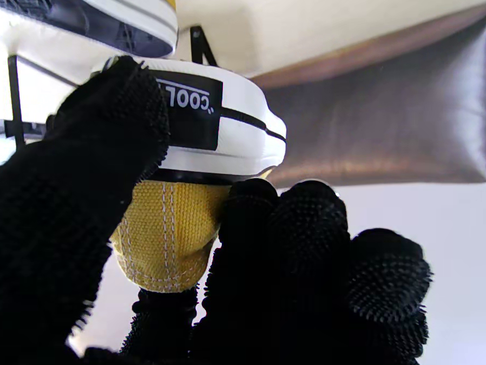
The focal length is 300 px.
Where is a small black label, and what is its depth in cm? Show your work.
Pixel: (192, 91)
Endpoints: (181, 146), (188, 73)
Span in the image = √((188 − 181)² + (146 − 73)²) = 73 px
True span ≈ 2.4 cm
Distance from the camera = focal length × true span ÷ span in the image = 300 × 2.4 ÷ 73 = 9.9 cm
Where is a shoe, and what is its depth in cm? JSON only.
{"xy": [130, 25], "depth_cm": 27.3}
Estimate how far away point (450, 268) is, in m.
0.395
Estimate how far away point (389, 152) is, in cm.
43.4
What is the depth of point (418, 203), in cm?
41.7
